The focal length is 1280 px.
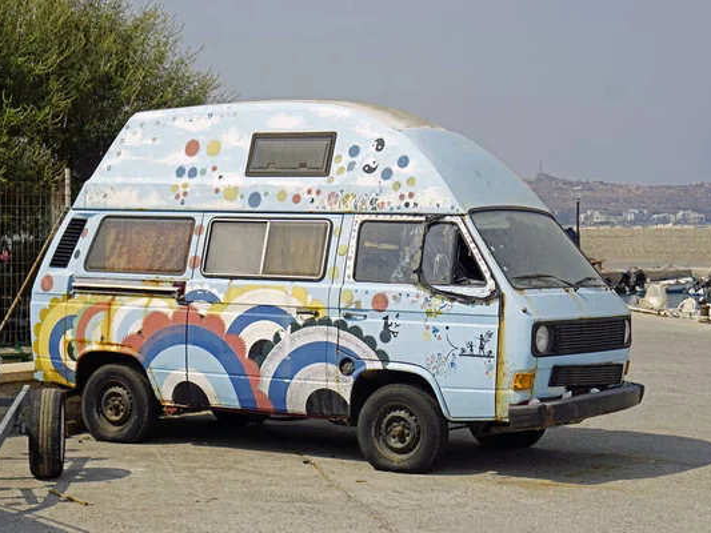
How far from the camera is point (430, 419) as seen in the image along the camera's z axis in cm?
1013

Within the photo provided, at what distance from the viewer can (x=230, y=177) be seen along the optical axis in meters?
11.5

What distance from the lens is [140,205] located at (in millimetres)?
11878

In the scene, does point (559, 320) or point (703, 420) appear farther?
point (703, 420)

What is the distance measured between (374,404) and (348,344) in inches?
21.3

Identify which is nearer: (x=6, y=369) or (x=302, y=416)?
(x=302, y=416)

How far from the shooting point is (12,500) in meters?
9.24

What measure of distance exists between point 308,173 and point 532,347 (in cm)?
263

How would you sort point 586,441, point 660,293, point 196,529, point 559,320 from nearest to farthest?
1. point 196,529
2. point 559,320
3. point 586,441
4. point 660,293

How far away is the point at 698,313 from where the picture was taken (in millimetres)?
33448

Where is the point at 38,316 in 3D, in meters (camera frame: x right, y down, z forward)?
(-3.00, 0.47, 12.14)

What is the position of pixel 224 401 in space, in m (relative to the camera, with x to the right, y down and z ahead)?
(-1.14, 1.18, 11.20)

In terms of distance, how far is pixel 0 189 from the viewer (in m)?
14.6

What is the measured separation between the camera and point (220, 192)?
11462 millimetres

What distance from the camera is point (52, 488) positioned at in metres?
9.67

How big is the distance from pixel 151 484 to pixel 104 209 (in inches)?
128

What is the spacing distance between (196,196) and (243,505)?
3490mm

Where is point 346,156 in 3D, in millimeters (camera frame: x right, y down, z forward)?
(-80, -939, 10932)

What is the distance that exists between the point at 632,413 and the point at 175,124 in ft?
20.2

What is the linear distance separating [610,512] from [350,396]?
2553 mm

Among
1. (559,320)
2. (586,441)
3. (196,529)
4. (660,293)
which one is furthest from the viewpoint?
(660,293)

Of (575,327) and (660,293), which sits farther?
(660,293)

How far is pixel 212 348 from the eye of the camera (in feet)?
36.7
